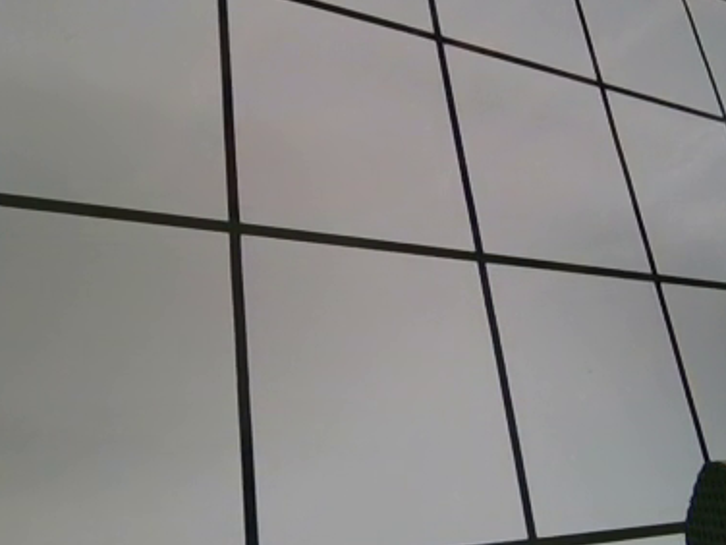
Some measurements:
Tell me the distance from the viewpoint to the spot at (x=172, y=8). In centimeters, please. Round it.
Estimated at 25 centimeters.

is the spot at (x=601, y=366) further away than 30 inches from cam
no

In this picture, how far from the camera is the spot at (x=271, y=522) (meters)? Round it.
Roughly 0.21 meters from the viewpoint.

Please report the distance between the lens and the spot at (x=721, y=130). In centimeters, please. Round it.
42 centimeters from the camera.

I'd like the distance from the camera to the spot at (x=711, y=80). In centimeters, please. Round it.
44 centimeters or so.

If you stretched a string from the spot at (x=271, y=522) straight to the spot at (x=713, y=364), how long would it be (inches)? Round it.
Straight line: 9 inches.

